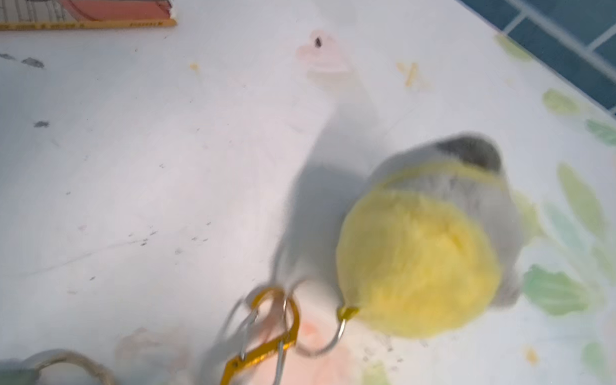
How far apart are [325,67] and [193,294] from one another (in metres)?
0.150

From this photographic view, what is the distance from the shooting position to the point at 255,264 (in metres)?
0.141

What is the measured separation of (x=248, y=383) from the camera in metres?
0.118

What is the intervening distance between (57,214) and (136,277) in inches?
1.49

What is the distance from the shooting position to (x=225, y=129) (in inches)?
6.47

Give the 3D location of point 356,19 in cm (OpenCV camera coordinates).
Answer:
(2.9, -10.8, 25.2)

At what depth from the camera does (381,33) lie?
25.7cm

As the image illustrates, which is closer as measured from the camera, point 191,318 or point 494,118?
point 191,318

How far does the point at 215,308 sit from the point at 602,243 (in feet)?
0.859

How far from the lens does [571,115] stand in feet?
1.052

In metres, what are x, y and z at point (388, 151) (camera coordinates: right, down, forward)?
(0.044, -0.021, 0.208)

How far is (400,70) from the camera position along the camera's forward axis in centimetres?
24.8

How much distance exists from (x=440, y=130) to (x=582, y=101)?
18.0 centimetres

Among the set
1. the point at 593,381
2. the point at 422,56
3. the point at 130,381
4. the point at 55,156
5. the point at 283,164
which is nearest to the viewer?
the point at 130,381

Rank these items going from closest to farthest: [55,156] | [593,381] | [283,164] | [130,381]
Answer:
[130,381] → [55,156] → [283,164] → [593,381]

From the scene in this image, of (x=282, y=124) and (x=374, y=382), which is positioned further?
(x=282, y=124)

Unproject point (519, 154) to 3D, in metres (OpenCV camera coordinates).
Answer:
(0.139, -0.022, 0.263)

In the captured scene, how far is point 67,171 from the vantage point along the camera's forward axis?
0.401 ft

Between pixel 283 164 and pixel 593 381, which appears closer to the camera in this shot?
pixel 283 164

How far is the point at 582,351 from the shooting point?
0.206 metres

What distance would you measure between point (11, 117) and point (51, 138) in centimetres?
1.7

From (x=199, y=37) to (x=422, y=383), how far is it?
193mm

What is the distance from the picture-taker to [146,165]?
13.8 centimetres
